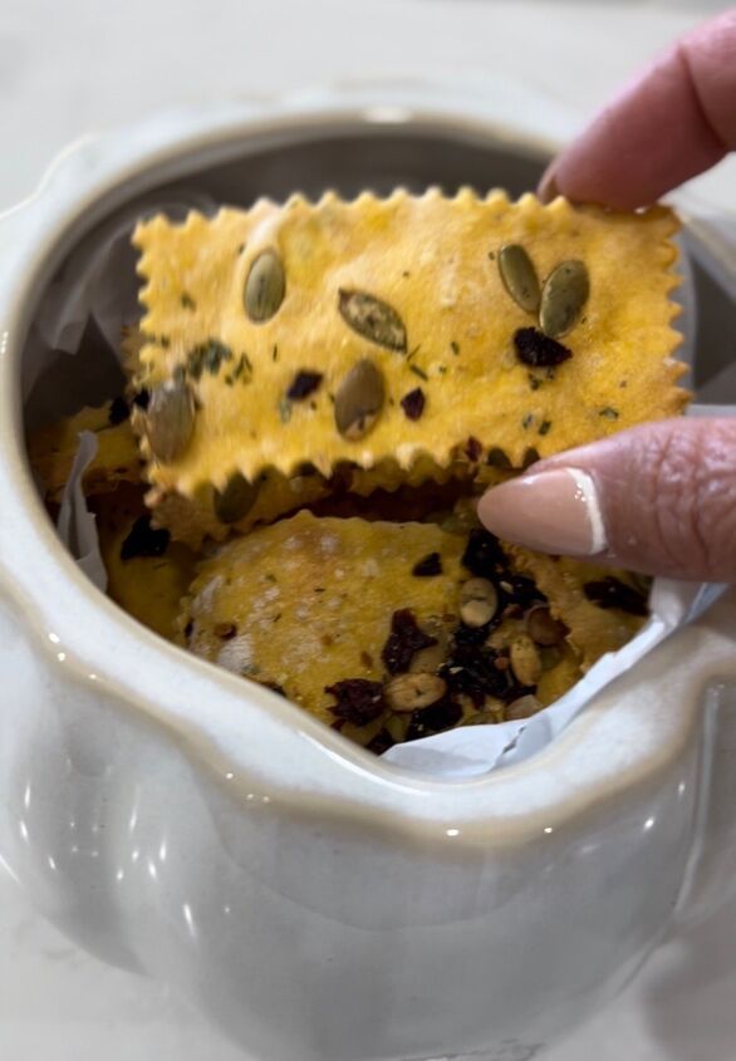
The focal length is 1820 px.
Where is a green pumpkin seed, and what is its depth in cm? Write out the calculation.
Position in the image: (170, 420)
Opposite edges: (165, 463), (178, 376)
Size in the image = √((178 − 165)² + (463 − 376)²) = 88 px
Actual size ≈ 1.2 cm
Depth = focal length × actual size / size in the image = 1820 × 1.2 / 88 = 24.8 cm
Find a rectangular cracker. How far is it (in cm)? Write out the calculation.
Position in the image: (408, 359)
Opposite edges: (141, 352), (676, 314)
Size in the image = √((676 − 141)² + (352 − 314)²) = 536 px
Actual size ≈ 7.0 cm
Depth = focal length × actual size / size in the image = 1820 × 7.0 / 536 = 23.8 cm
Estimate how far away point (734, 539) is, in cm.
21.7
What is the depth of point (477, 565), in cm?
24.6
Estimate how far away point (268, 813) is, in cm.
20.3
